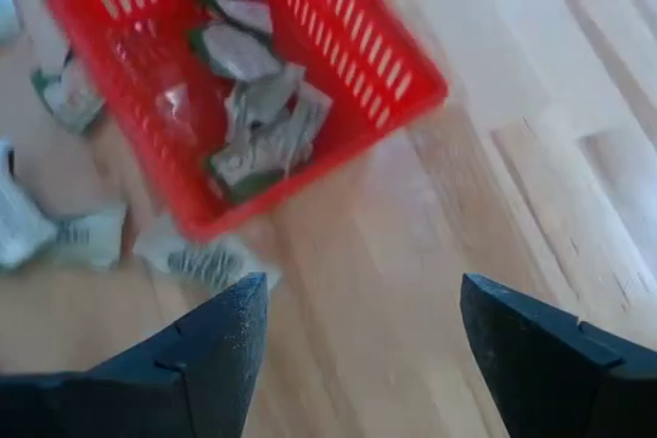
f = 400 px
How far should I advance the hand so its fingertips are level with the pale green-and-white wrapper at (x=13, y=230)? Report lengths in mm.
55 millimetres
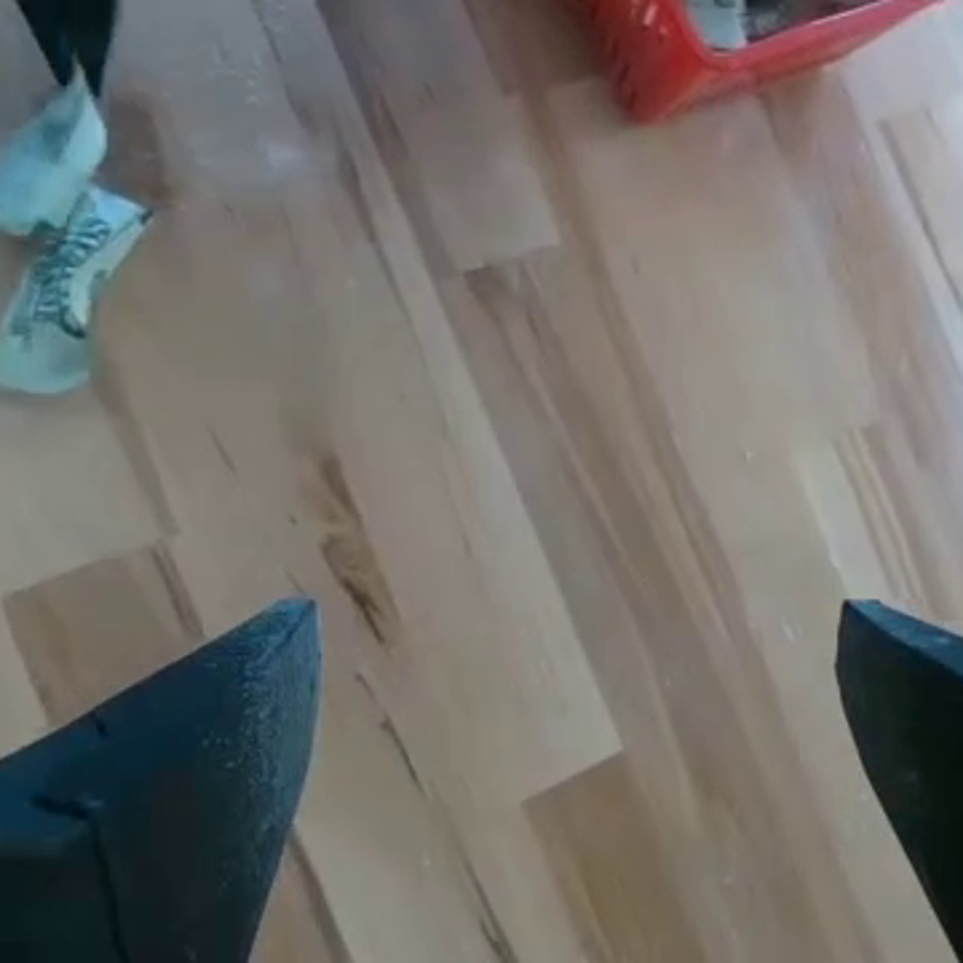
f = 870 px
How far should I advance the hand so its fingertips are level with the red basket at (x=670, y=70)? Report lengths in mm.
169 millimetres
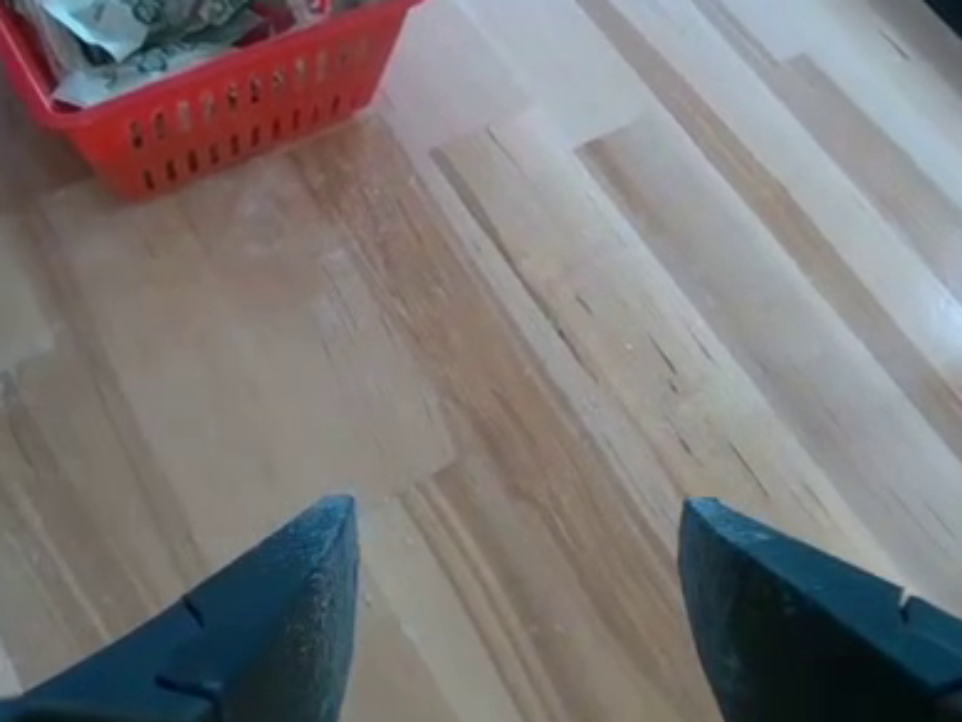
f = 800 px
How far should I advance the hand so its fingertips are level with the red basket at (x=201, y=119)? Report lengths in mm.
145 millimetres
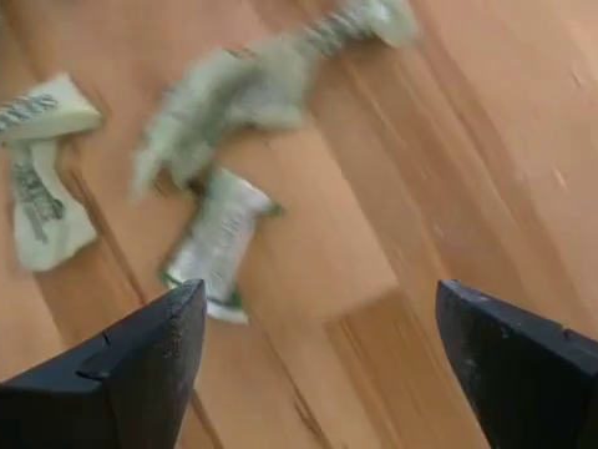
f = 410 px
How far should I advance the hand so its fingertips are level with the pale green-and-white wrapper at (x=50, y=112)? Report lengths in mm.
59 millimetres
